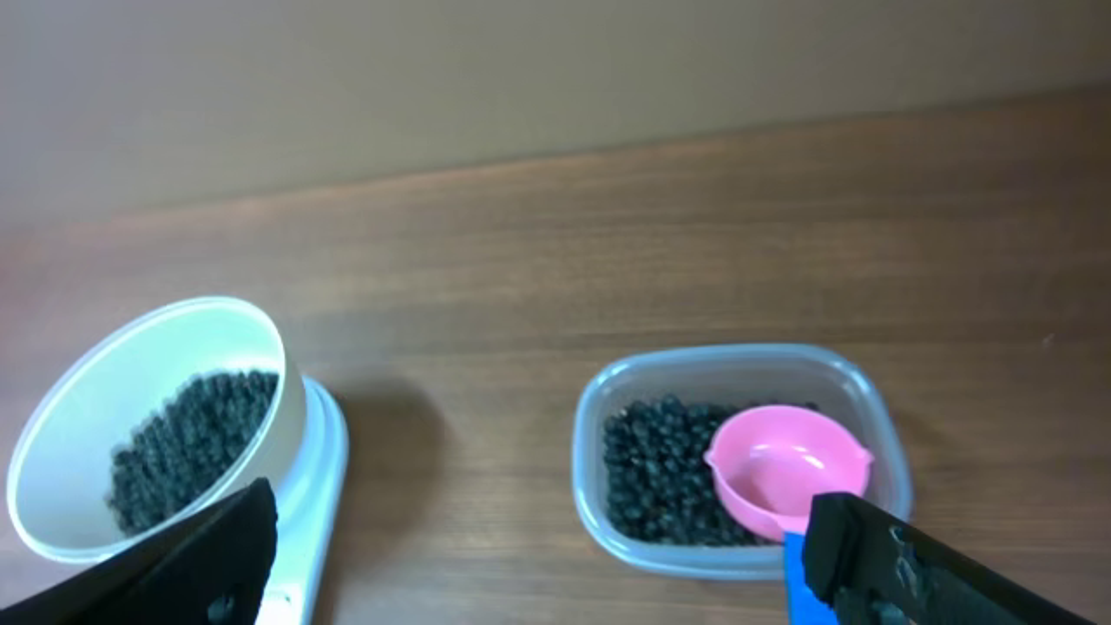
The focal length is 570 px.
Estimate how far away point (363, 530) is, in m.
0.37
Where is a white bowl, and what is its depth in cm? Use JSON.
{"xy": [210, 335], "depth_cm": 39.7}
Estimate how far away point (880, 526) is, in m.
0.08
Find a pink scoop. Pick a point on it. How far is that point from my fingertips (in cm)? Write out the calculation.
Where the fingertips would meet: at (548, 518), depth ≈ 9.5 cm
Pink scoop: at (785, 457), depth ≈ 31.5 cm
Ahead = object depth - fingertip depth = 31.5 - 9.5 = 22.0 cm
Right of the fingertips ≈ 13.3 cm
Down from the fingertips ≈ 4.7 cm
Distance = √(ahead² + right² + down²) = √(22.0² + 13.3² + 4.7²) = 26.1 cm
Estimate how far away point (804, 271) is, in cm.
43.2
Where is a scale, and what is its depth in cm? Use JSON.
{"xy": [306, 493], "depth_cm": 36.2}
